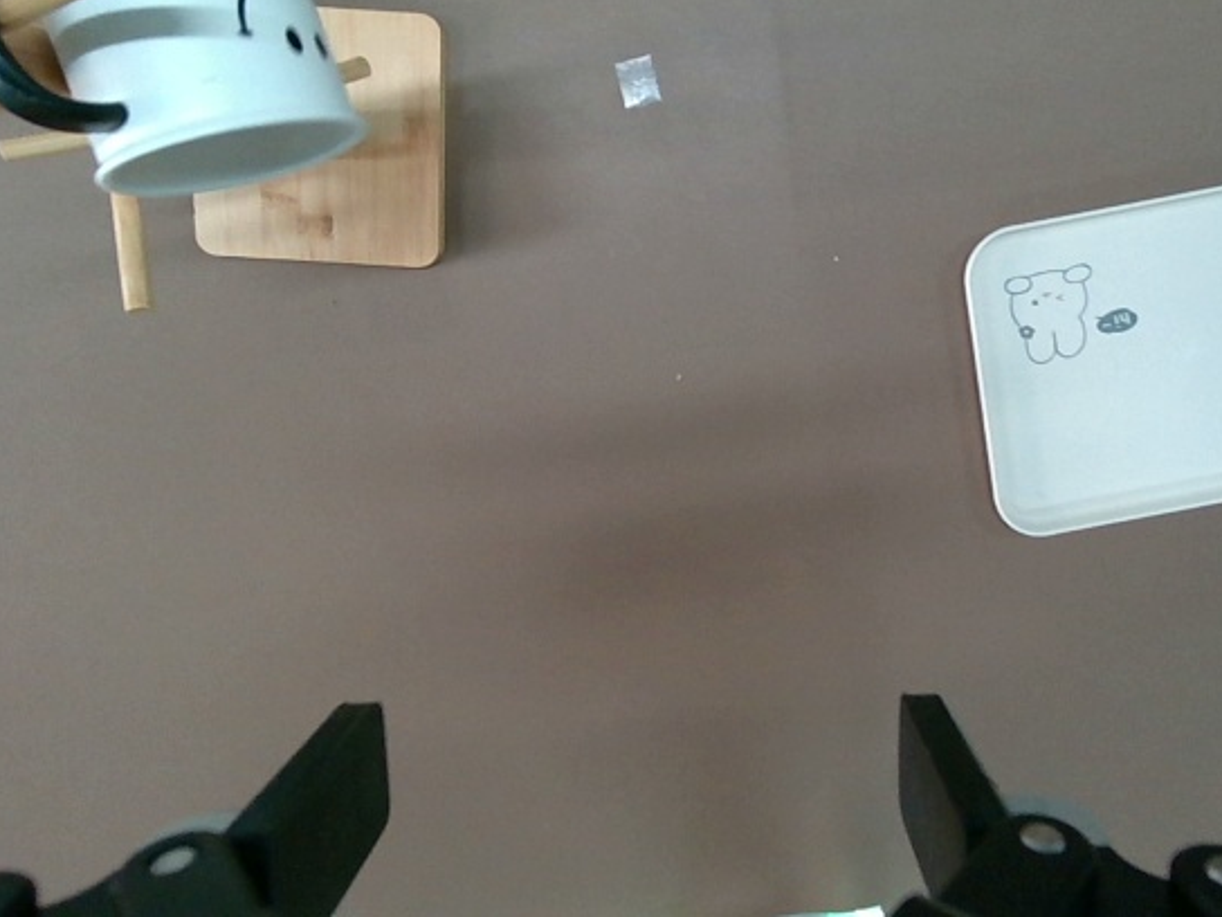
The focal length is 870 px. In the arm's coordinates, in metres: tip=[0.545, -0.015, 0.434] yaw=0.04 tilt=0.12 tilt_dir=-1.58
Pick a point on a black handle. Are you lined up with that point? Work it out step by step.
Black handle: at (5, 79)
Going straight down, the gripper lands at: (691, 346)
Gap right in the picture ≈ -0.197 m
Gap up in the picture ≈ 0.136 m
Picture right, in the arm's axes = (cos(yaw), sin(yaw)) = (cos(0.04), sin(0.04)) = (0.999, 0.040)
Picture up, in the arm's axes = (-sin(yaw), cos(yaw)) = (-0.040, 0.999)
Move = gap right × picture right + gap up × picture up = -0.197 × (0.999, 0.040) + 0.136 × (-0.040, 0.999) = (-0.202, 0.128) m
Goal = tip + move = (0.545, -0.015) + (-0.202, 0.128) = (0.343, 0.113) m
Distance to move = √((-0.202)² + 0.128²) = 0.239 m
Lined up (within 0.02 m)? 0.239 ≥ 0.02, so no
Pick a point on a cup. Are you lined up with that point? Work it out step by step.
Cup: at (198, 68)
Going straight down, the gripper lands at: (691, 346)
Gap right in the picture ≈ -0.154 m
Gap up in the picture ≈ 0.142 m
Picture right, in the arm's axes = (cos(yaw), sin(yaw)) = (cos(0.04), sin(0.04)) = (0.999, 0.040)
Picture up, in the arm's axes = (-sin(yaw), cos(yaw)) = (-0.040, 0.999)
Move = gap right × picture right + gap up × picture up = -0.154 × (0.999, 0.040) + 0.142 × (-0.040, 0.999) = (-0.160, 0.136) m
Goal = tip + move = (0.545, -0.015) + (-0.160, 0.136) = (0.385, 0.121) m
Distance to move = √((-0.160)² + 0.136²) = 0.210 m
Lined up (within 0.02 m)? 0.210 ≥ 0.02, so no
